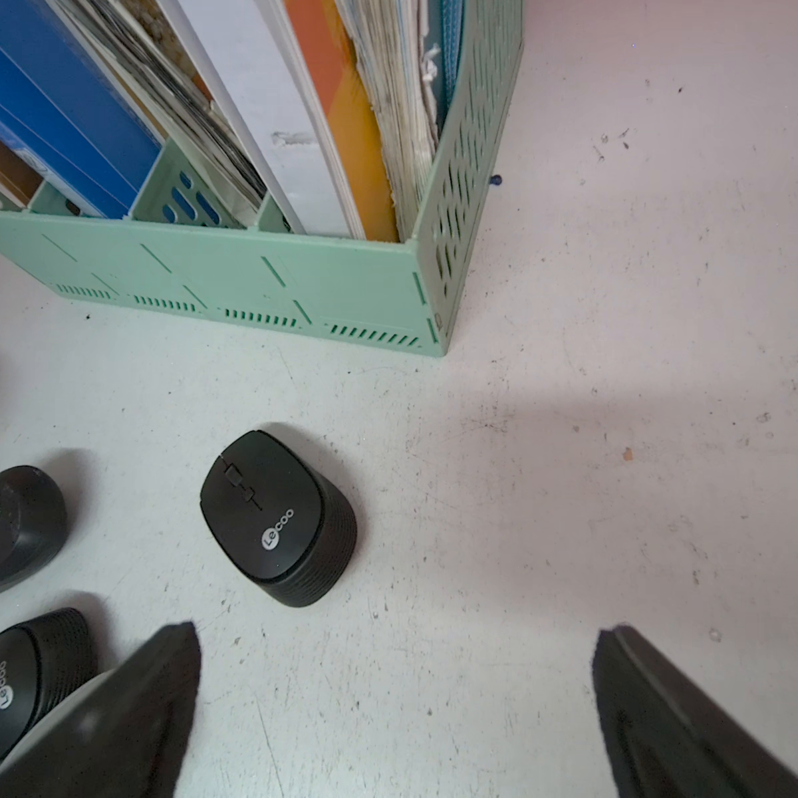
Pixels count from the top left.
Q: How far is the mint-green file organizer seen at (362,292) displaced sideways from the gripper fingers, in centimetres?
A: left 2.4 cm
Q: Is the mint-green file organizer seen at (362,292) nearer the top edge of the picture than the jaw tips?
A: yes
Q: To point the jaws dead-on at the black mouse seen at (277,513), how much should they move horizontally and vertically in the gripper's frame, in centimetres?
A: left 6.5 cm / down 5.8 cm
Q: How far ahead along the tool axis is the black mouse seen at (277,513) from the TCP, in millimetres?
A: 111 mm
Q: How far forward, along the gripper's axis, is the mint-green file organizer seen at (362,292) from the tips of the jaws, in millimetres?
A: 161 mm
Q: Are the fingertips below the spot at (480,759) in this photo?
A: no
